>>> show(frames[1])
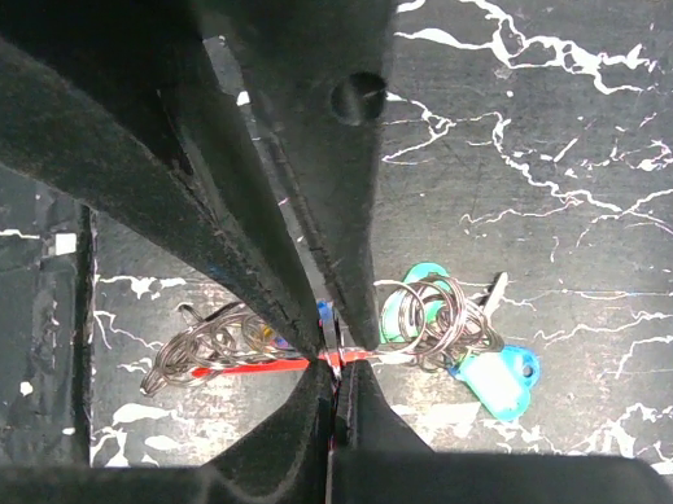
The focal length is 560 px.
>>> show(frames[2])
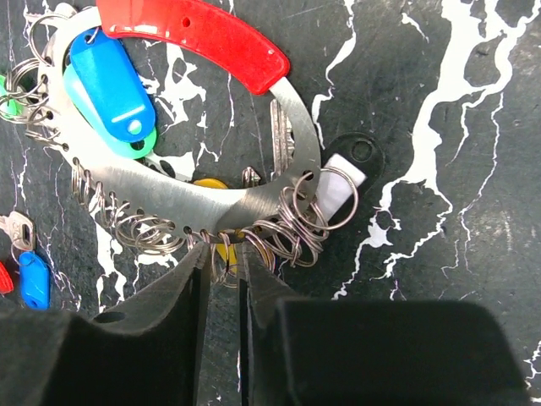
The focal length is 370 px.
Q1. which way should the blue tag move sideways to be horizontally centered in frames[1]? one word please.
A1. left

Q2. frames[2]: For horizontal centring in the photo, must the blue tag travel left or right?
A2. right

